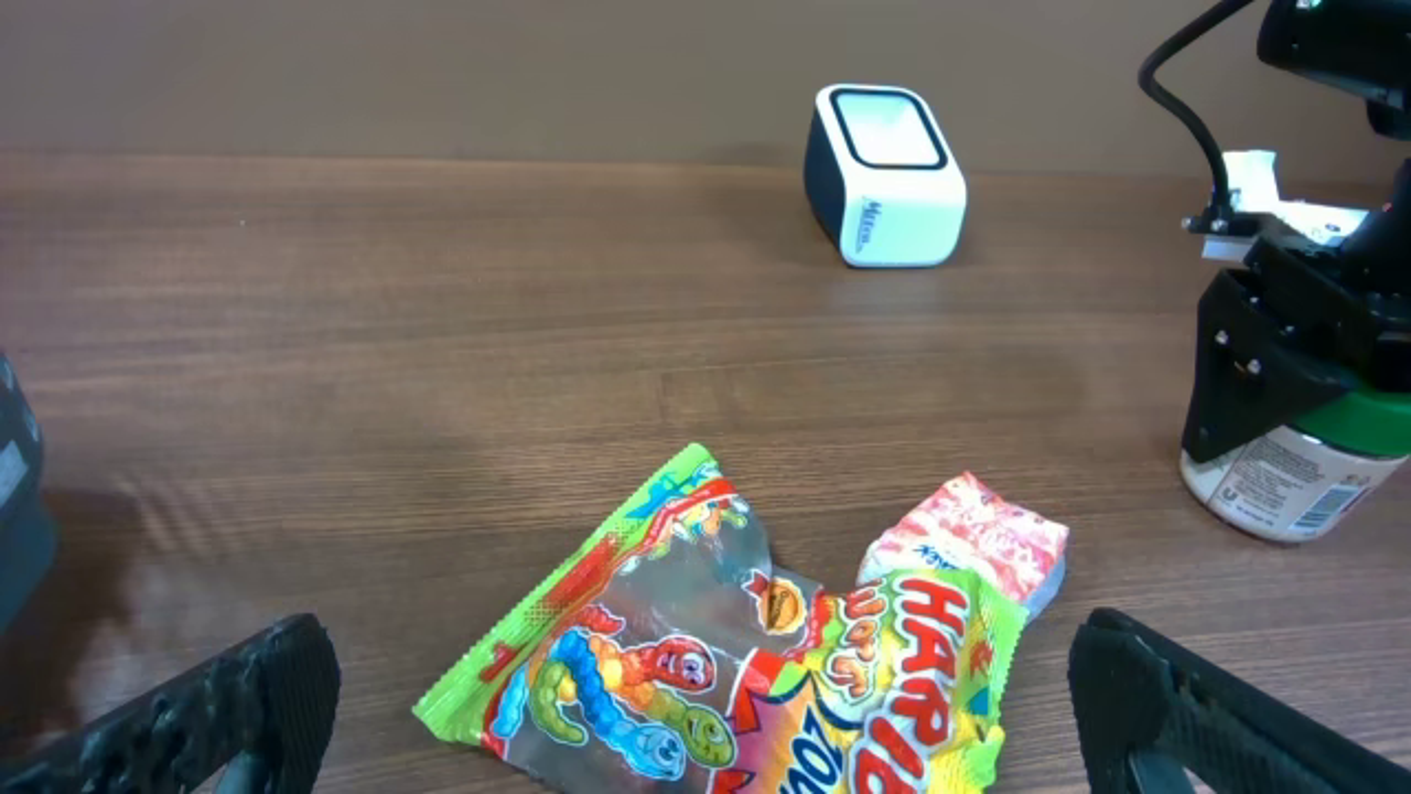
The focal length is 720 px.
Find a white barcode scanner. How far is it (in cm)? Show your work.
Position in the image: (885, 184)
Edges: (805, 175), (960, 175)
Size in pixels = 960 - 805 = 155 px
Physical size ≈ 10.9 cm
Distance = focal length · physical size / size in pixels = 720 · 10.9 / 155 = 50.6 cm
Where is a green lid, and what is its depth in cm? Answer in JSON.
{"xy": [1359, 422], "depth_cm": 28.0}
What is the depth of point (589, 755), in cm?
20.7
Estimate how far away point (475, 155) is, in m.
0.570
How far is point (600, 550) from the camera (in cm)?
26.2
